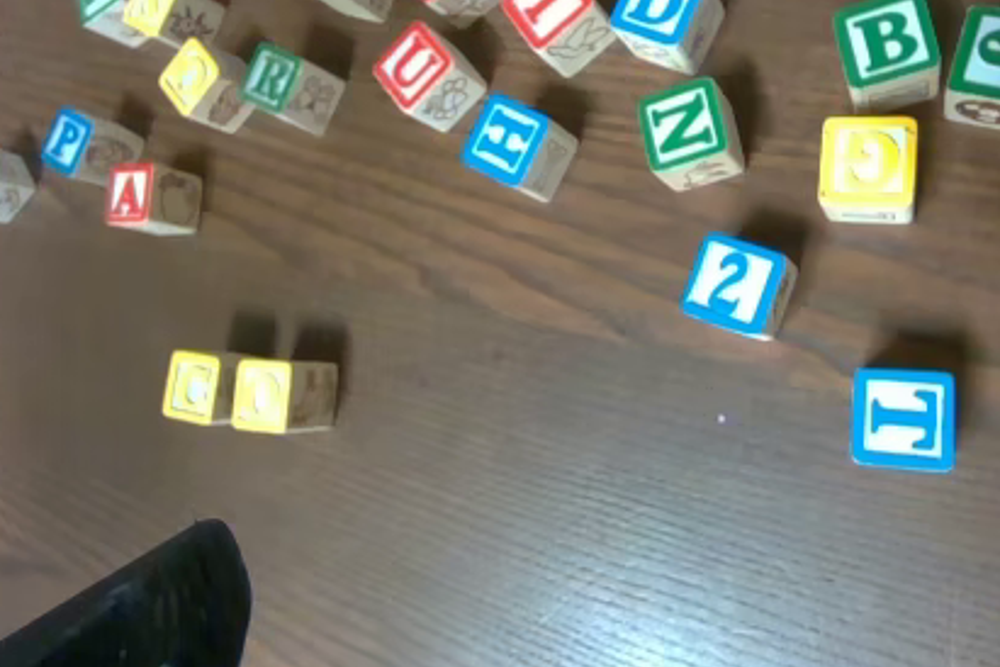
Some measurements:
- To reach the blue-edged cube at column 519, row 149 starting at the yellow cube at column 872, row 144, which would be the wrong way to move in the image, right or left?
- right
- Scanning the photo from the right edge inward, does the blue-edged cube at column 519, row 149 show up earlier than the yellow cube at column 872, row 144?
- no
